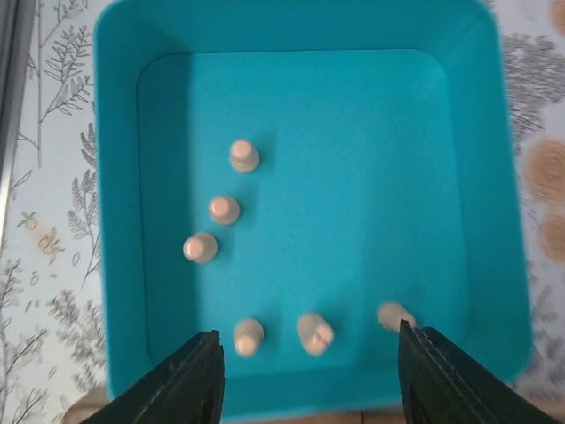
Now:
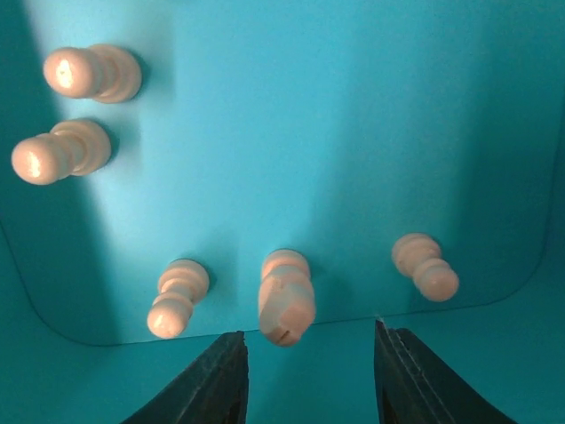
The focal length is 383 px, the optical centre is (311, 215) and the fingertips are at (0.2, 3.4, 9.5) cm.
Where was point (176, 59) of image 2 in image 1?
[258, 205]
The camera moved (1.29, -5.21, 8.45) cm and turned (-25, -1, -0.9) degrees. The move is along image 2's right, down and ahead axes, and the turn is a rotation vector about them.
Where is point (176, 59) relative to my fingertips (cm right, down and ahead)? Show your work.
Same point in image 1: (258, 205)
Lens distortion: small
With the camera's turn undone = (258, 205) rotated by (25, 1, 0.9) degrees = (261, 23)
Disparity in x = 261 − 176 = 85 px
Pixels from centre = 261 − 311 = -50 px
Depth = (focal length × move right − pixels from centre × move ahead) / disparity = (383 × 1.29 − (-50) × 8.45) / 85 = (494.07 − (-422.5)) / 85 = 916.57 / 85 = 10.8 cm
Right of the camera = (x − centre x) × depth / focal length = (176 − 311) × 10.8 / 383 = -3.8 cm
Down from the camera = (y − centre y) × depth / focal length = (59 − 215) × 10.8 / 383 = -4.4 cm
Offset = (right, down, depth) − fingertips = (-3.8, -4.4, 10.8) − (0.2, 3.4, 9.5) = (-4.0, -7.8, 1.3) cm
Between the fingers? no
